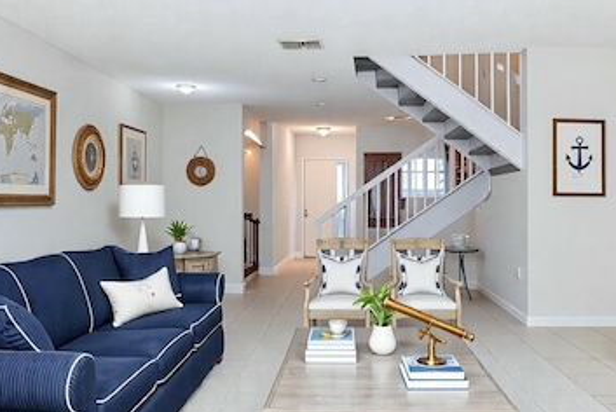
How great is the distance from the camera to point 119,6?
13.6 feet

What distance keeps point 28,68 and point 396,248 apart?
3.30 meters

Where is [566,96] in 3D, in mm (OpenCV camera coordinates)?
(2352, -991, 5325)

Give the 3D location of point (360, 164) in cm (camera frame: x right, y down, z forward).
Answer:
(96, -74, 1082)

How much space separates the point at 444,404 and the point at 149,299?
2475 millimetres

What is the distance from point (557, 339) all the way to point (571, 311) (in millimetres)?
552

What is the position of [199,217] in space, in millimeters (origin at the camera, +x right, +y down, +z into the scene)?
(-1393, 149, 7991)

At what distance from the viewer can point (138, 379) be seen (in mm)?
2791

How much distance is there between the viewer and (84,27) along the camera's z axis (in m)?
4.61

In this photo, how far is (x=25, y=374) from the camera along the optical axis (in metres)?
2.21

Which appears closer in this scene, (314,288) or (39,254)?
(39,254)

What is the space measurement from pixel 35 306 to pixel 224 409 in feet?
3.92

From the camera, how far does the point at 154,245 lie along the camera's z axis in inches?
301

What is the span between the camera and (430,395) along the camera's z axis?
2367 millimetres

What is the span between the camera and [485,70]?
7.81 m

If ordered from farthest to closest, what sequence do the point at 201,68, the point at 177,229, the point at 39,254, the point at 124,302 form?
the point at 177,229
the point at 201,68
the point at 39,254
the point at 124,302

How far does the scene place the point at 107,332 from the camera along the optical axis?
374 cm

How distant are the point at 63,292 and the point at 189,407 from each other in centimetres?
103

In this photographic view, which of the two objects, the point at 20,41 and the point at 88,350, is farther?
the point at 20,41

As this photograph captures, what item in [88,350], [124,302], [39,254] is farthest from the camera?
[39,254]

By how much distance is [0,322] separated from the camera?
2.56 m

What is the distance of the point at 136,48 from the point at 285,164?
6.35 metres

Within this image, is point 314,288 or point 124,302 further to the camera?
point 314,288
